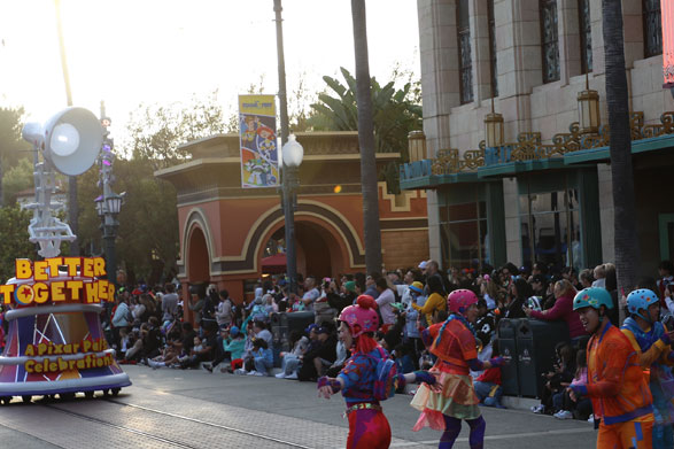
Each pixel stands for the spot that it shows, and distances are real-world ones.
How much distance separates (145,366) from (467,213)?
8.95 m

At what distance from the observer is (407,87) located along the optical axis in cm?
5637

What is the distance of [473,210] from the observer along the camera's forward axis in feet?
109

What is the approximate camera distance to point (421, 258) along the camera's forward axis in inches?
1923

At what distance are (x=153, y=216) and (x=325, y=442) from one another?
49381mm

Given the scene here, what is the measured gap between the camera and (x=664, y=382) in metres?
11.6

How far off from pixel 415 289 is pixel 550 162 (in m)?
5.29

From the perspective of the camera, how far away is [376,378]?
994 centimetres

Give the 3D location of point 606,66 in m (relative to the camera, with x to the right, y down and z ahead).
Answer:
(3.65, -2.15, 18.58)

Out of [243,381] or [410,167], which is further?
[410,167]

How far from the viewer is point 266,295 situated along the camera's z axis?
105 ft

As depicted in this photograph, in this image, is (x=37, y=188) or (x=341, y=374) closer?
(x=341, y=374)

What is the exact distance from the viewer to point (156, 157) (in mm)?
66879

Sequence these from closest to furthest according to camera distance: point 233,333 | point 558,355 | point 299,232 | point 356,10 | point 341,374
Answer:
point 341,374 < point 558,355 < point 356,10 < point 233,333 < point 299,232

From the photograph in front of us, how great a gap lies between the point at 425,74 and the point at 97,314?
1237 cm

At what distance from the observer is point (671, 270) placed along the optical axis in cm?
2098

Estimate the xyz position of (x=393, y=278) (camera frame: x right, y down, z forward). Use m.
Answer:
(1.16, 1.11, 28.54)

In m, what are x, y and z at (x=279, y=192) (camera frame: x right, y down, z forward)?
(-1.85, -1.04, 44.89)

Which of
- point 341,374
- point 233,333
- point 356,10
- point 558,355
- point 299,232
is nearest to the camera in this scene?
point 341,374

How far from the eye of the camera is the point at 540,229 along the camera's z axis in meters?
30.1

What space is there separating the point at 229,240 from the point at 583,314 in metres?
35.5

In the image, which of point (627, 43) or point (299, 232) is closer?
point (627, 43)

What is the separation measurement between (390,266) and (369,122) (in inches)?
933
